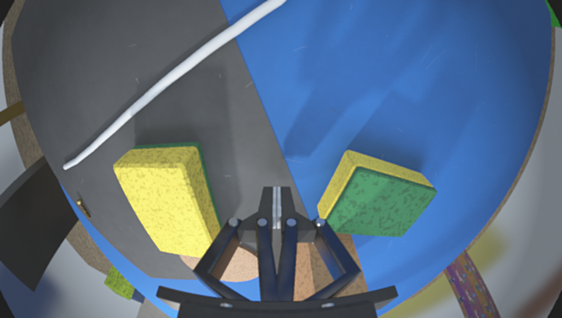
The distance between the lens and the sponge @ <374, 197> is 115 millimeters.
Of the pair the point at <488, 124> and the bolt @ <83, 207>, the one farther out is the bolt @ <83, 207>.
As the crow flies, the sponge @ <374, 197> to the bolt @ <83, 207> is 336 millimeters.
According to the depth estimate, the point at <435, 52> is 90 millimeters from the camera.
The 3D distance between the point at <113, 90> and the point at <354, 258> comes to 240 millimeters.
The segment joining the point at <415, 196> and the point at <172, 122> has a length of 181 millimeters.
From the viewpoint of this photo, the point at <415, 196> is 117 millimeters away.
